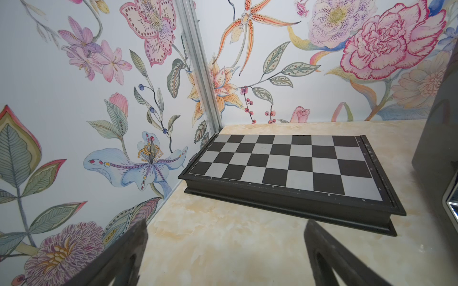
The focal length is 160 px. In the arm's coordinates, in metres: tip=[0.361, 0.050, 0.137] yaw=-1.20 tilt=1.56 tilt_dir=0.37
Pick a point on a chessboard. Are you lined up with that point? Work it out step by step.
Chessboard: pixel (285, 163)
Going straight down, the gripper lands: below the image
Error right in the image ≈ 0.084 m
Error up in the image ≈ 0.165 m
Image right, in the arm's axes = (cos(yaw), sin(yaw)) = (cos(-1.20), sin(-1.20)) = (0.362, -0.932)
Image up, in the arm's axes = (-sin(yaw), cos(yaw)) = (0.932, 0.362)
Move = error right × image right + error up × image up = 0.084 × (0.362, -0.932) + 0.165 × (0.932, 0.362) = (0.184, -0.019) m
Goal = tip + move = (0.361, 0.050) + (0.184, -0.019) = (0.545, 0.031) m
Distance to move = √(0.184² + (-0.019)²) = 0.185 m
Lined up (within 0.02 m)? 0.185 ≥ 0.02, so no
